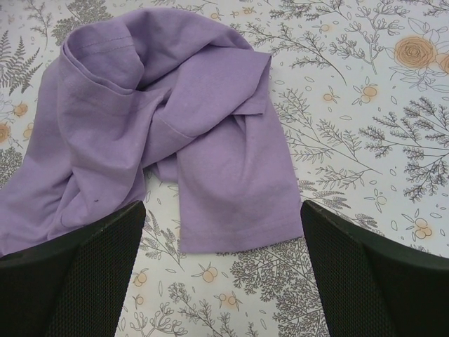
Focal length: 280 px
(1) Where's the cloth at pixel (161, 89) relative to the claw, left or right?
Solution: Left.
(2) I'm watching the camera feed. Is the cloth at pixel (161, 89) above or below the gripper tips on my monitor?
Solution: Above.
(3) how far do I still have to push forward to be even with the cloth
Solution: Around 13.6 centimeters.
